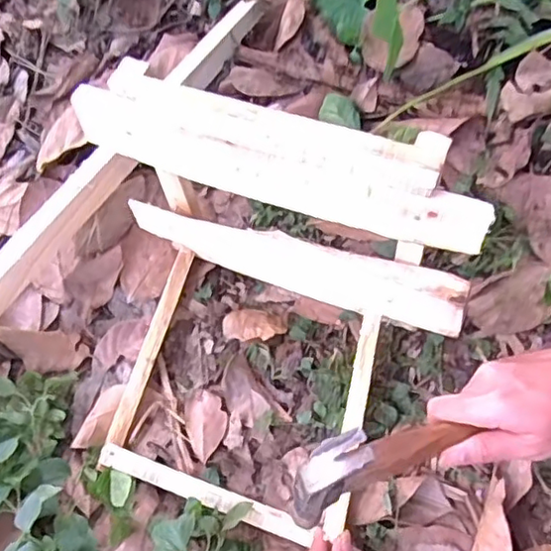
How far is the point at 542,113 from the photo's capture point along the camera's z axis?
672mm

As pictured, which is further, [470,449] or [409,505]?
[409,505]

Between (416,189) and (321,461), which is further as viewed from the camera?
(416,189)

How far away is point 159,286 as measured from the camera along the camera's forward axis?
0.70 meters

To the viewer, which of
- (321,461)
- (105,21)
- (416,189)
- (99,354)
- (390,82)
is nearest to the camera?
(321,461)

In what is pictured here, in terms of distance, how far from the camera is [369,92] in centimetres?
74.2

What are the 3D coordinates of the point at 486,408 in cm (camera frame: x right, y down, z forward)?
(14.3, 9.1, 42.2)

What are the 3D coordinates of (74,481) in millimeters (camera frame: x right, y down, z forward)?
(-190, 195, 579)

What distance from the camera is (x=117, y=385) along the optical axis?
64.2 cm

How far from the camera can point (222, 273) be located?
0.70 m

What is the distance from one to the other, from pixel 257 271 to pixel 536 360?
31.2 cm

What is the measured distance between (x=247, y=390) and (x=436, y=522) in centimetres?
21.6

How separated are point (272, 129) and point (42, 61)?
22.26 inches

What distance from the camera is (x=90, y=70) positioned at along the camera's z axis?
0.85m

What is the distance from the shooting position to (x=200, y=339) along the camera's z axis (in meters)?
0.67

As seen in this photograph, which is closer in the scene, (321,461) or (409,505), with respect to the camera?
(321,461)

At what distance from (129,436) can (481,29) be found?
59.8 cm

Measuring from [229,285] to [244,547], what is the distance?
27.8 cm

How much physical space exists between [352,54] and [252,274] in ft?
1.01

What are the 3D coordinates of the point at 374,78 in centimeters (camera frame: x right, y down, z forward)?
(11.4, -22.7, 73.9)

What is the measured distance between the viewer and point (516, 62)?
70.6 centimetres

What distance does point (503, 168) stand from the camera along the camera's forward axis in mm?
696

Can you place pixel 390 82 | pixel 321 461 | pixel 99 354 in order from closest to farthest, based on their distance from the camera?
pixel 321 461, pixel 99 354, pixel 390 82
